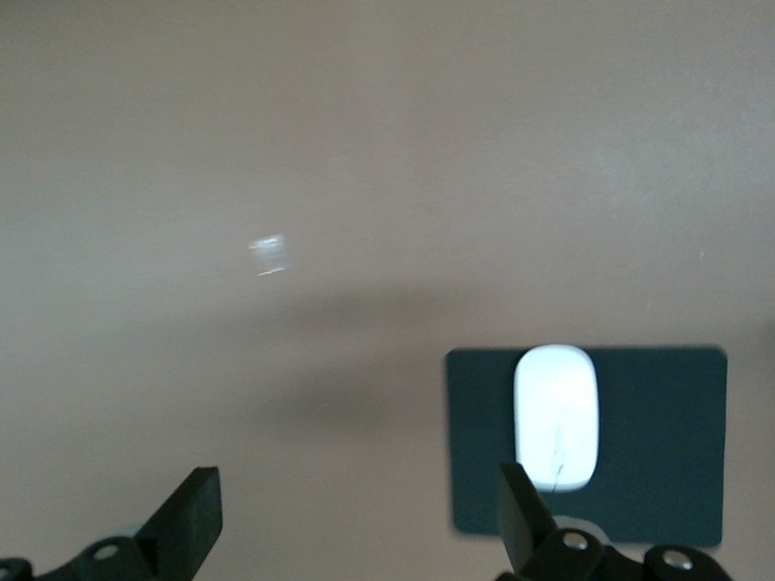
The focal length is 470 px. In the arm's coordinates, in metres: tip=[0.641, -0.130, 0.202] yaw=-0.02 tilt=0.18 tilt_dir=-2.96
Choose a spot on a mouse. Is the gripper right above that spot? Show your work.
Mouse: pixel (555, 378)
Spot straight below the gripper: (426, 340)
Gap right in the picture ≈ 0.097 m
Gap up in the picture ≈ -0.024 m
Picture right, in the arm's axes = (cos(yaw), sin(yaw)) = (cos(-0.02), sin(-0.02)) = (1.000, -0.020)
Picture up, in the arm's axes = (-sin(yaw), cos(yaw)) = (0.020, 1.000)
Move = gap right · picture right + gap up · picture up = 0.097 · (1.000, -0.020) + (-0.024) · (0.020, 1.000) = (0.097, -0.026) m
New position = tip + move = (0.641, -0.130) + (0.097, -0.026) = (0.738, -0.156) m
Length of the move = √(0.097² + (-0.026)²) = 0.100 m
Lined up (within 0.02 m)? 0.100 ≥ 0.02, so no
